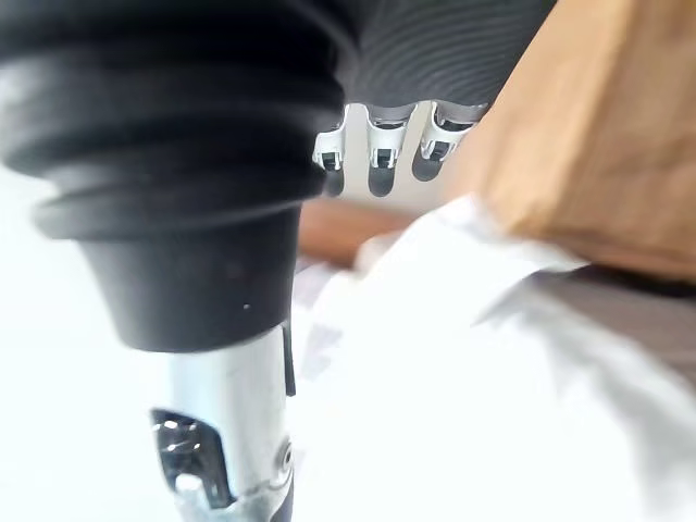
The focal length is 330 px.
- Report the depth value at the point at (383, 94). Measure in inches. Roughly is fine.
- 4 in
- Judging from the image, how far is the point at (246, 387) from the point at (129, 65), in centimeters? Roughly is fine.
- 6 cm
